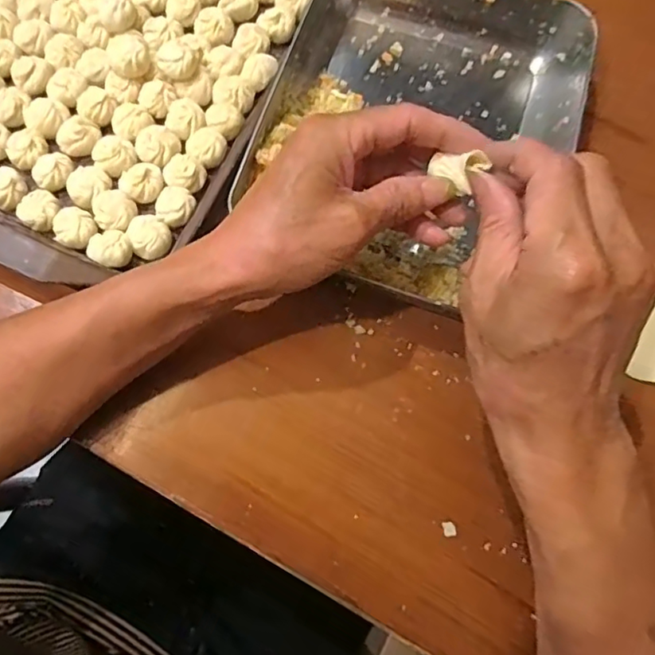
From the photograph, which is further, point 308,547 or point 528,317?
point 308,547

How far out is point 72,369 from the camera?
0.911ft

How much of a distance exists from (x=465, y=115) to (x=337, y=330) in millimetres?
198

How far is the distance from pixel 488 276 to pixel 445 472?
140 millimetres

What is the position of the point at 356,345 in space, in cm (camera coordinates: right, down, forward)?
(1.5, 1.1, 37.4)

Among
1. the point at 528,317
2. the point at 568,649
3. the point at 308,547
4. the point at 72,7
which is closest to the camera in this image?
the point at 528,317

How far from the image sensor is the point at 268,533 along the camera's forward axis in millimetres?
338

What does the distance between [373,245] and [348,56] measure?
6.63 inches

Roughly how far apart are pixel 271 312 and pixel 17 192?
19.1cm

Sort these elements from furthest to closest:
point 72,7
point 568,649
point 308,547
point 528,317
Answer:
point 72,7
point 308,547
point 568,649
point 528,317

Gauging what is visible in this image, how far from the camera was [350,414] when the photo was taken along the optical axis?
0.36 metres

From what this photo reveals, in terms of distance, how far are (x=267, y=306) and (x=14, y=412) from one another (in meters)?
0.17

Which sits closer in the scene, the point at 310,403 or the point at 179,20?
the point at 310,403

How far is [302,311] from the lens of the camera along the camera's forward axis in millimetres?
372

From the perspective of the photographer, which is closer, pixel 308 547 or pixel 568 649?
pixel 568 649

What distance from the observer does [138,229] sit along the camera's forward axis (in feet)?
1.15

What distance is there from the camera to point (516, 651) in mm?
339

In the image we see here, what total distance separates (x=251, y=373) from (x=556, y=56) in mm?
328

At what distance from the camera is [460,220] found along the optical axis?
32.0cm

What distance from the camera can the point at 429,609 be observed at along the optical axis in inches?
13.51

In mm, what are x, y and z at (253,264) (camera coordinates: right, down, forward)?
(-38, -31, 268)

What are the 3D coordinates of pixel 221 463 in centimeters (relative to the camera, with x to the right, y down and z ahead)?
(-6.8, 8.4, 34.3)

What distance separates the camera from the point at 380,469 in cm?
35.5
